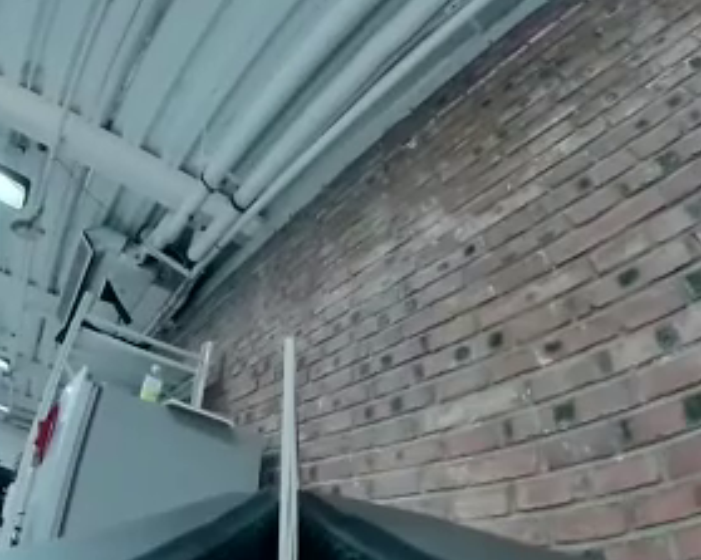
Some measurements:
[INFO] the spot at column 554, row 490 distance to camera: 21.0 inches.
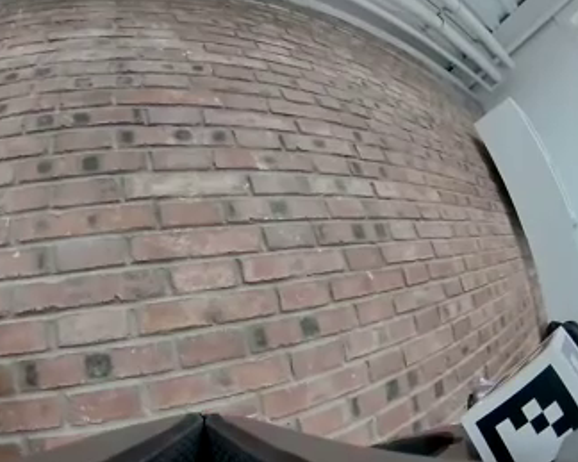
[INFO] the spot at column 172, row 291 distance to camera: 15.0 inches.
